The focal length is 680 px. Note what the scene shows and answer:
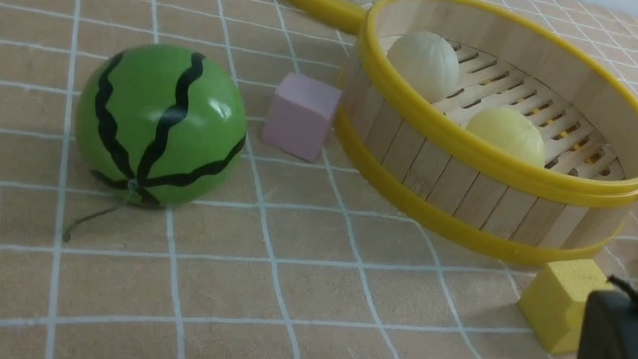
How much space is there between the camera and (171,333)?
0.286 metres

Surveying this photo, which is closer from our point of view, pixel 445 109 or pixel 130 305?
pixel 130 305

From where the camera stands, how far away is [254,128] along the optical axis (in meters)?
0.418

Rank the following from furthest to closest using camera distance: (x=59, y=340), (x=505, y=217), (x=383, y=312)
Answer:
(x=505, y=217)
(x=383, y=312)
(x=59, y=340)

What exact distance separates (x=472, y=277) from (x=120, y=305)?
19.1cm

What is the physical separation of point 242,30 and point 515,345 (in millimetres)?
294

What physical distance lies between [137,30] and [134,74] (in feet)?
0.553

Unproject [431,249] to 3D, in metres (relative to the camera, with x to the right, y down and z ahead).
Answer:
(0.064, 0.040, 0.385)

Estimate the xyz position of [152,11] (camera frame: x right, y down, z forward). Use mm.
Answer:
(-114, -116, 476)

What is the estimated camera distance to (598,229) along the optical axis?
0.402 metres

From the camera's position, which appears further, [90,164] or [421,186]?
[421,186]

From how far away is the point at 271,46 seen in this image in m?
0.497

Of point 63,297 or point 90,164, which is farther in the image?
point 90,164

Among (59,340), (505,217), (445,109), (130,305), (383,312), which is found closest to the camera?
(59,340)

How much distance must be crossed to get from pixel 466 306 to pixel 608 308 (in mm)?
261

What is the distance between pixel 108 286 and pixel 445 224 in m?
0.191

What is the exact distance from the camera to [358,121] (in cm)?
41.8

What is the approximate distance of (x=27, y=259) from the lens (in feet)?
0.956

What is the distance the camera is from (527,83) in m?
0.543

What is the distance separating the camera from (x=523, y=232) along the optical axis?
0.388 metres

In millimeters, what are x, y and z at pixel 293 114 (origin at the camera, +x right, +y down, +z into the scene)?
(-14, -37, 393)

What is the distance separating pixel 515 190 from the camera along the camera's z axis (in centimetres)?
36.9

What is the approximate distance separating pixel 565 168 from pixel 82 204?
1.022ft
